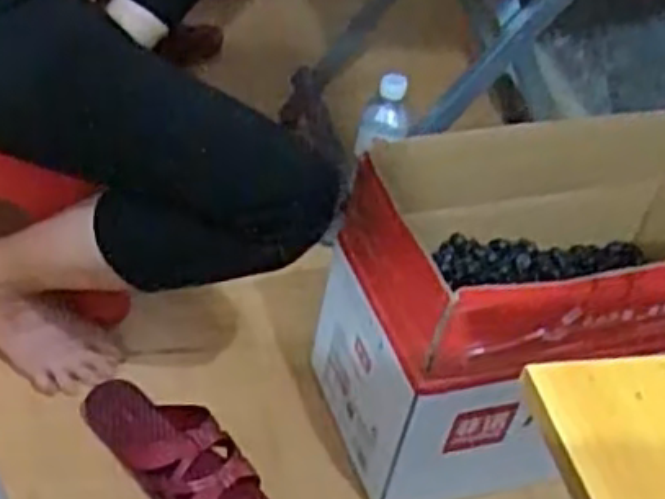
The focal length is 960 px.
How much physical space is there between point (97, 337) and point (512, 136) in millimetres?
498

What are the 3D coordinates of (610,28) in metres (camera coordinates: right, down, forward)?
(0.413, -0.335, 1.534)

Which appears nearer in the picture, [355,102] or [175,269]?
[175,269]

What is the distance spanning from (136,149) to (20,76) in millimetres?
130

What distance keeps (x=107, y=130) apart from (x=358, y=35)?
685 millimetres

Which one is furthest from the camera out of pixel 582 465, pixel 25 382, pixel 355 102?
pixel 355 102

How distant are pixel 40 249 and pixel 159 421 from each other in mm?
213

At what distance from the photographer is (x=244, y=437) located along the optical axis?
3.538 ft

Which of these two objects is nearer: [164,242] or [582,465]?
[582,465]

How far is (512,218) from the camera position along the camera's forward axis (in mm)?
1105

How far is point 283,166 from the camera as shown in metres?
0.88

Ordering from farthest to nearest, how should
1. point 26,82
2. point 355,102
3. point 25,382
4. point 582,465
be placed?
point 355,102
point 25,382
point 26,82
point 582,465

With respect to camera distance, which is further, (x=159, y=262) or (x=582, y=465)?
(x=159, y=262)

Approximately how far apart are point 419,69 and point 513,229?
516 mm

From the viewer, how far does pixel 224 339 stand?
111.6cm

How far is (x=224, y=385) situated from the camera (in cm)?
107.7

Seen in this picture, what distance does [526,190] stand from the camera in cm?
109.3

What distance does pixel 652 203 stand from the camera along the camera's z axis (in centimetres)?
114.1

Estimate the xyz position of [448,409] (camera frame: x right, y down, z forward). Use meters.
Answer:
(0.100, 0.142, 0.892)

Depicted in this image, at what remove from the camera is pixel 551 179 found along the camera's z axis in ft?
3.59

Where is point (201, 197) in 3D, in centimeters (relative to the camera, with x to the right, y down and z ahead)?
(-12.4, -4.9, 90.6)

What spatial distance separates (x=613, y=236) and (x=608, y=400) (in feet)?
2.33

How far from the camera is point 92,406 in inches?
39.55
